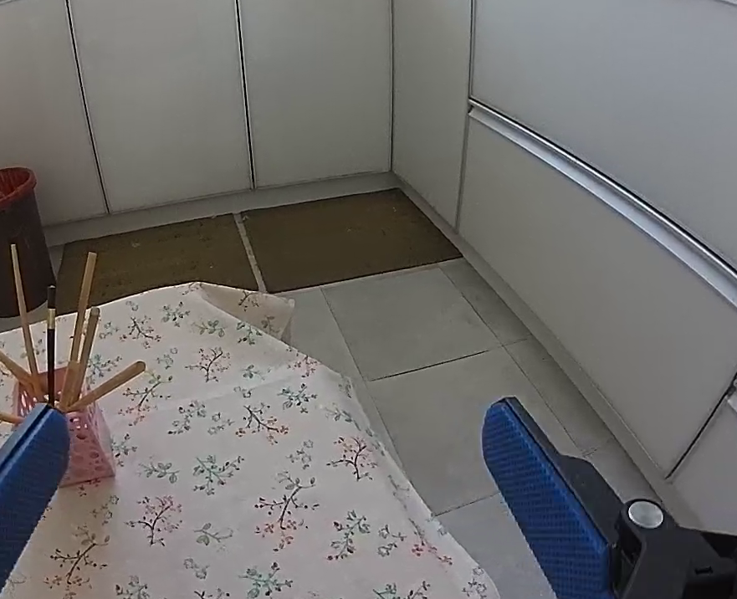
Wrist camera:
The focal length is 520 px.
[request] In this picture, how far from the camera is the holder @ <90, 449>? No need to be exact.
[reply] Roughly 0.4 m
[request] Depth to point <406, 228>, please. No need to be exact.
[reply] Roughly 1.4 m
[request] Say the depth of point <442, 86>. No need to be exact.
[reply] Roughly 1.1 m
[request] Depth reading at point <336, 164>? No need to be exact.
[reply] Roughly 1.4 m
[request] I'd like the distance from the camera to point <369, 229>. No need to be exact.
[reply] Roughly 1.4 m
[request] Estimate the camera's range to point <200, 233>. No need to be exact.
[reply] Roughly 1.3 m
